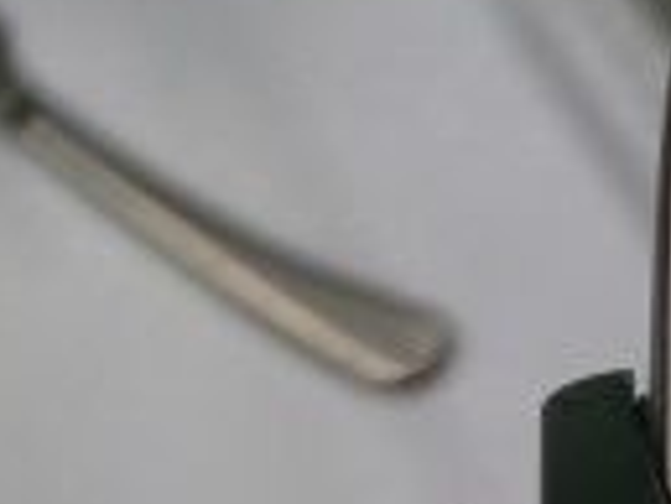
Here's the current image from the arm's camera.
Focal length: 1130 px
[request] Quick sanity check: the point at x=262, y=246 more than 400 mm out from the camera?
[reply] no
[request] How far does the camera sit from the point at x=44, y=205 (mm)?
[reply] Roughly 256 mm from the viewpoint.
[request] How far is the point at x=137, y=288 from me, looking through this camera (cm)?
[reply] The depth is 23.9 cm.
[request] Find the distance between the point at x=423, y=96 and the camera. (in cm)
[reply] Estimated at 24.7 cm.
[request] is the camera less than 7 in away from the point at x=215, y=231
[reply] no
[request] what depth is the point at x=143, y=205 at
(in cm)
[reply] Looks like 24.6 cm.
